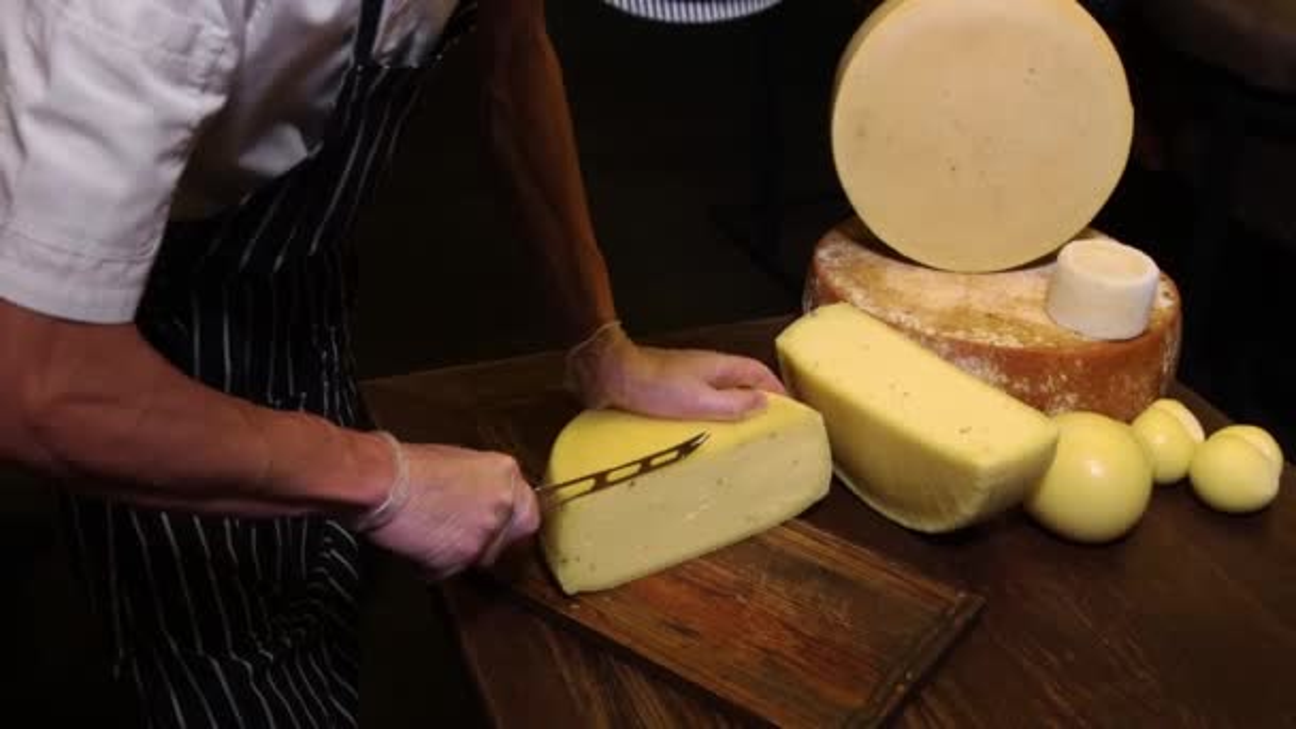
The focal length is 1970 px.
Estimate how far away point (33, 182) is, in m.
1.185
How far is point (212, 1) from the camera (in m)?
1.201
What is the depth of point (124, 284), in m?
1.225
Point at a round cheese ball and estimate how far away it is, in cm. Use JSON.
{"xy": [1092, 480], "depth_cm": 153.2}
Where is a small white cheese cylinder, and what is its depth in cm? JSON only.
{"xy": [1103, 288], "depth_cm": 167.1}
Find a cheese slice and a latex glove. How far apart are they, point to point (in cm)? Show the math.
Cheese slice: pixel (681, 491), depth ≈ 151.6 cm
Latex glove: pixel (668, 380), depth ≈ 161.0 cm
Offset across the image ≈ 8.5 cm
Depth offset = 161.0 − 151.6 = 9.4 cm
Distance = √(offset across the image² + depth offset²) = √(8.5² + 9.4²) = 12.7 cm
